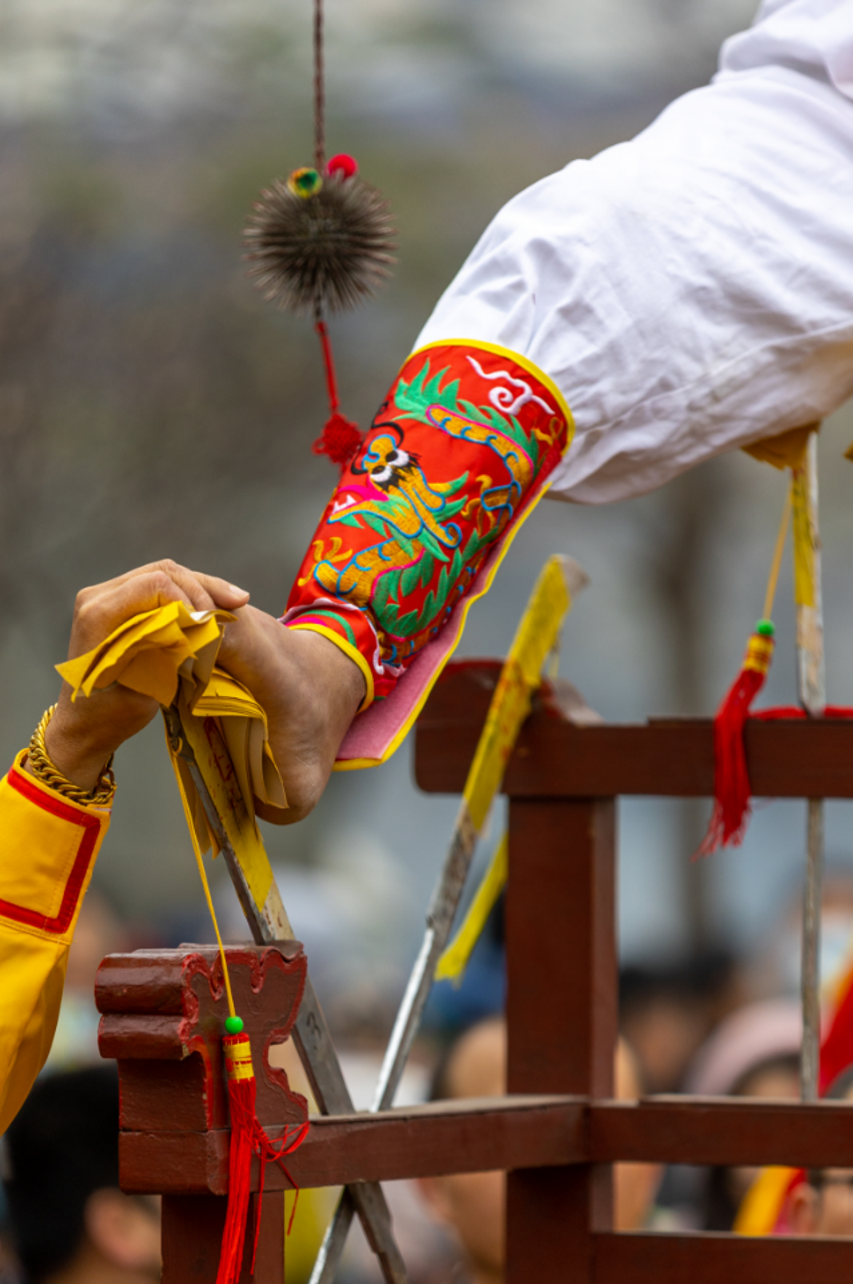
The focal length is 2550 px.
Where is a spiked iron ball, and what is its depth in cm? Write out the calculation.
Position in the image: (319, 245)
Edges: (250, 262), (391, 225)
Size in pixels = √((391 − 250)² + (262 − 225)²) = 146 px
Physical size ≈ 9.6 cm
Distance from the camera = focal length × physical size / size in pixels = 2550 × 9.6 / 146 = 167.7 cm
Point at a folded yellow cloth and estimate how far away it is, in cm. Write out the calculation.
Position in the image: (195, 687)
Edges: (120, 625), (286, 799)
Size in pixels = √((286 − 120)² + (799 − 625)²) = 240 px
Physical size ≈ 13.0 cm
Distance from the camera = focal length × physical size / size in pixels = 2550 × 13.0 / 240 = 138.1 cm
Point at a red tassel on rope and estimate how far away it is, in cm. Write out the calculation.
Position in the image: (734, 748)
Edges: (716, 850), (761, 620)
Size in pixels = √((761 − 716)² + (850 − 620)²) = 234 px
Physical size ≈ 17.5 cm
Distance from the camera = focal length × physical size / size in pixels = 2550 × 17.5 / 234 = 190.7 cm
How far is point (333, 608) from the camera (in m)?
1.54
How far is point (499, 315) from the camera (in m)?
1.63
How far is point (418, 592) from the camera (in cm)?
156.3
